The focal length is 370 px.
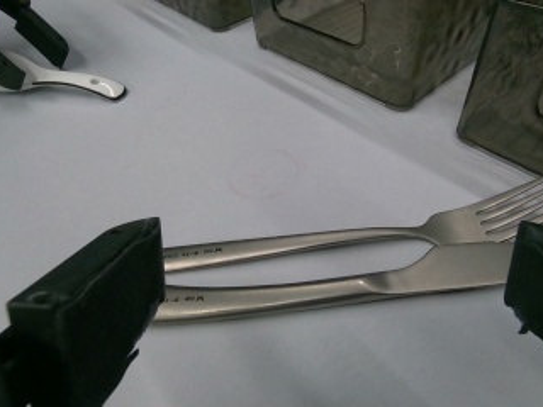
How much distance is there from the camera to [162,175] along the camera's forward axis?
8.49 inches

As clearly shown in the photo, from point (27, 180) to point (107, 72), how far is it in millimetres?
121

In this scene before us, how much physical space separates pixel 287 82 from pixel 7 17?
33.6cm

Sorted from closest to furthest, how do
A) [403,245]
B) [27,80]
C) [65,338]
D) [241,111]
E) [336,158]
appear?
[65,338], [403,245], [336,158], [241,111], [27,80]

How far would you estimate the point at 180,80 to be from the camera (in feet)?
0.924

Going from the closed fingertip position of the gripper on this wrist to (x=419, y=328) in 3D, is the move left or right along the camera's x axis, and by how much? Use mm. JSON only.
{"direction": "right", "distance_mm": 41}

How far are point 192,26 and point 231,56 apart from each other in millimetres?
76

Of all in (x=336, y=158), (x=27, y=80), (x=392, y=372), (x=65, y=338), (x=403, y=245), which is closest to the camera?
(x=65, y=338)

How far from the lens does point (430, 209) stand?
0.571 ft

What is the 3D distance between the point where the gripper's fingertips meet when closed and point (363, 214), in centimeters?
7.2

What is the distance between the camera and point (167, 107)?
261mm

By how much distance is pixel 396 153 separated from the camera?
201 millimetres

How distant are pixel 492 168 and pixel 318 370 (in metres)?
0.136

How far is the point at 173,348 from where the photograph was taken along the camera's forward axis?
14.8 cm

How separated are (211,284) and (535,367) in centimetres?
12.9

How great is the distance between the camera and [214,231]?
18.4cm

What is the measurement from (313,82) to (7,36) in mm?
315

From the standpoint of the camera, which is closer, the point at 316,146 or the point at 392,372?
the point at 392,372

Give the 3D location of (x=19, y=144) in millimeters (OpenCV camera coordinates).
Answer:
(-166, -39, 254)

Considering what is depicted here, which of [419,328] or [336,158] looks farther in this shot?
[336,158]

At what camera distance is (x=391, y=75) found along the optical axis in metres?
0.213

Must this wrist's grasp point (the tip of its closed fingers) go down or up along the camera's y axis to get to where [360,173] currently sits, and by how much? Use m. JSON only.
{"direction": "up", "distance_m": 0.022}

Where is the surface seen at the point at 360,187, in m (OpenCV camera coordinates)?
(0.046, -0.008, 0.189)

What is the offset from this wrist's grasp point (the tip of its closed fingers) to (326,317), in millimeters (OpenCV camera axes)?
(6, 40, 36)

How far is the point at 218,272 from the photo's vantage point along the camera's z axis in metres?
0.168

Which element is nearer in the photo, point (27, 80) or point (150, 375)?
point (150, 375)

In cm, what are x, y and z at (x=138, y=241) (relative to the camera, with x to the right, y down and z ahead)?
(-2.6, 0.8, 7.5)
